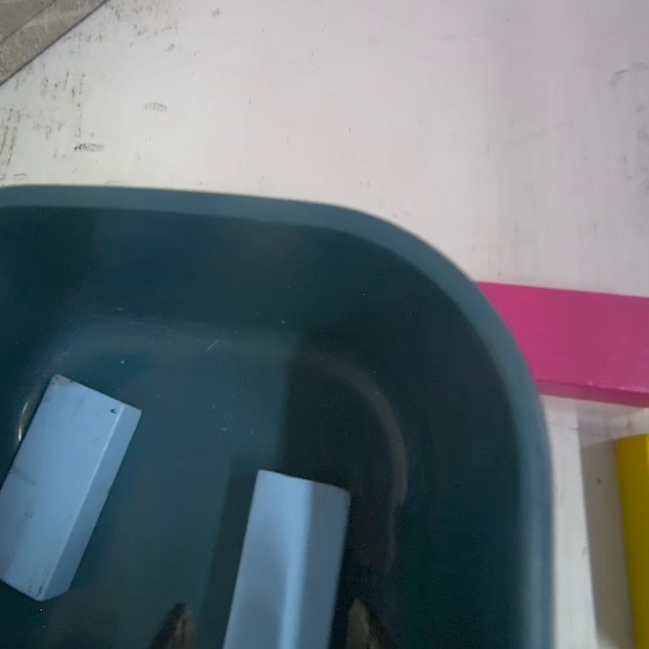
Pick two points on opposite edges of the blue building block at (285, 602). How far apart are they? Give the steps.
True size ≈ 2.9 cm
Edge pixels: (233, 593), (334, 612)
Apparent size = √((334 − 233)² + (612 − 593)²) = 103 px
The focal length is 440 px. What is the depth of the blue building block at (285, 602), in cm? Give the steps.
Distance from the camera = focal length × true size / apparent size = 440 × 2.9 / 103 = 12.4 cm
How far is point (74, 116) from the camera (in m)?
0.20
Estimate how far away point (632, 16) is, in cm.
17.0
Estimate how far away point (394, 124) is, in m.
0.17
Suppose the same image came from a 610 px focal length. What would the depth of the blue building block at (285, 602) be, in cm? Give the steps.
Distance from the camera = focal length × true size / apparent size = 610 × 2.9 / 103 = 17.2 cm
